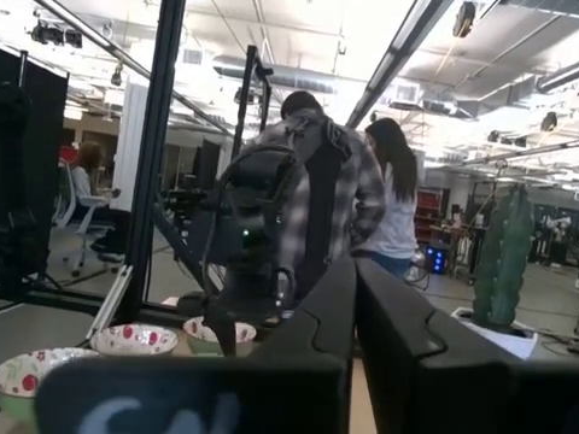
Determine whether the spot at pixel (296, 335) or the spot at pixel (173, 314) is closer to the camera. Looks like the spot at pixel (296, 335).
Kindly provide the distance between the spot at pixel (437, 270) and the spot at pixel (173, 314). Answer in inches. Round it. 152 inches or so.
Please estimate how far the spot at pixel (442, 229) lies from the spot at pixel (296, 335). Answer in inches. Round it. Straight line: 176 inches.
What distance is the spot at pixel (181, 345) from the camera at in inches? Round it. Roughly 24 inches.
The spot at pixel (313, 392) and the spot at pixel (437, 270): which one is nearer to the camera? The spot at pixel (313, 392) is nearer the lens.
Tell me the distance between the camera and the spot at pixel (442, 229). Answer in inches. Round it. I'd say 165 inches.
